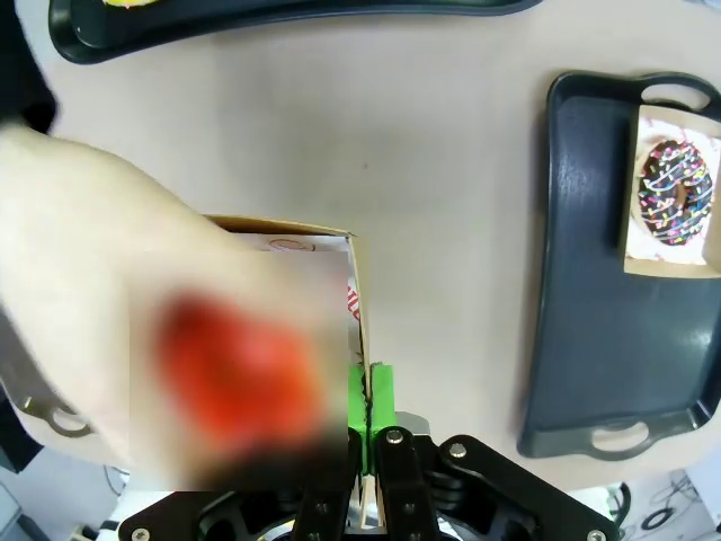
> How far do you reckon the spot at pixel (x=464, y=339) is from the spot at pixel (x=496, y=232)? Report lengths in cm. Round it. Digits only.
11
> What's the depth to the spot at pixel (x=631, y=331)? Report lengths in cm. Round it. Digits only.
36
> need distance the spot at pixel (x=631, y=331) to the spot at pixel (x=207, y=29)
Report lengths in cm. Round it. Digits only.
50
